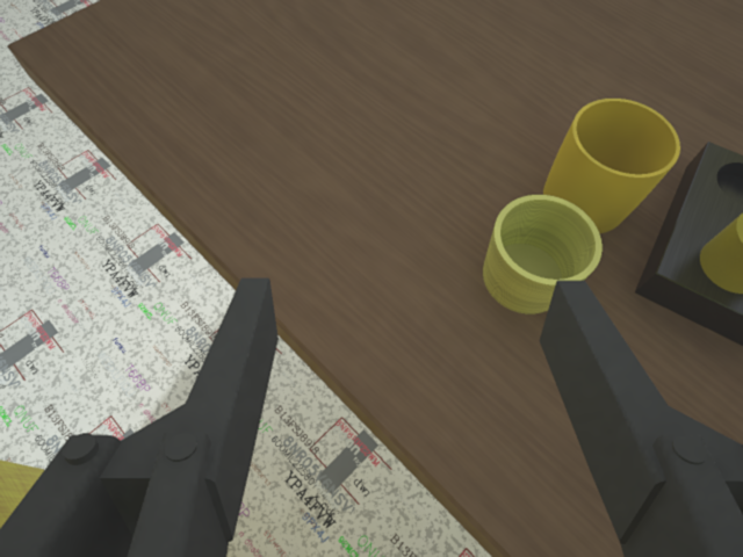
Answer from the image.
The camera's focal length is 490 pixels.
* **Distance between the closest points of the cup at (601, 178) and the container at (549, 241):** 1.6 cm
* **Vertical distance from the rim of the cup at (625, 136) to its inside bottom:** 4.5 cm
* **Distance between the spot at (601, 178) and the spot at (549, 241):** 4.1 cm
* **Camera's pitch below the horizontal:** 62°
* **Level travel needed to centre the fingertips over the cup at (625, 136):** 17.0 cm
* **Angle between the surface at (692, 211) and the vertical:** 90°
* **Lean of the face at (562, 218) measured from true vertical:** 4°
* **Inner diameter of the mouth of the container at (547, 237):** 4.4 cm
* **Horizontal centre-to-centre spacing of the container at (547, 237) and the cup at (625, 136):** 6.6 cm
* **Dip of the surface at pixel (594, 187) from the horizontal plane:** 89°
